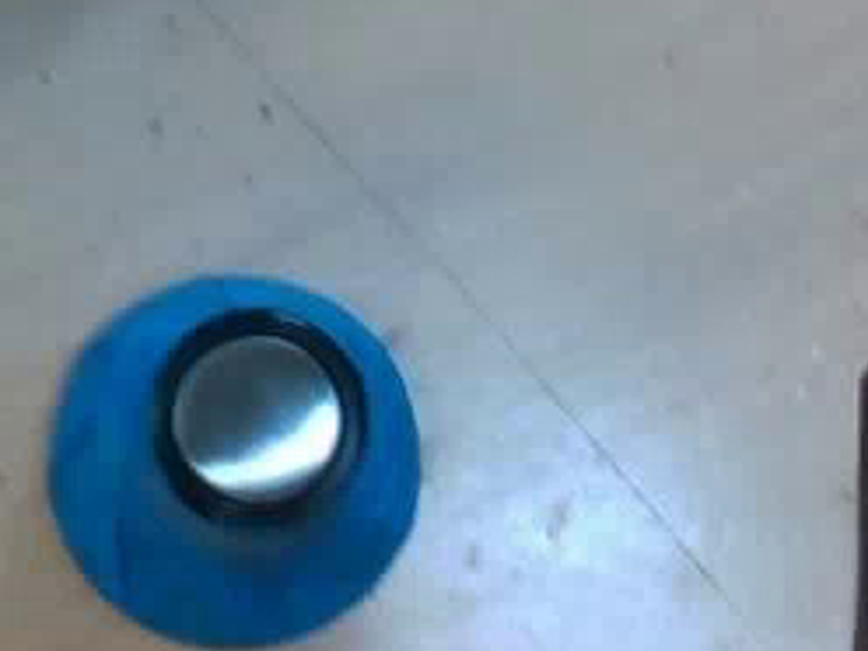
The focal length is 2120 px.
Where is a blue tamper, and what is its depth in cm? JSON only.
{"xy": [232, 456], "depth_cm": 22.8}
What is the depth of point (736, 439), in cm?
29.9
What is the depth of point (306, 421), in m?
0.229
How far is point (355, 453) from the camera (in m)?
0.229
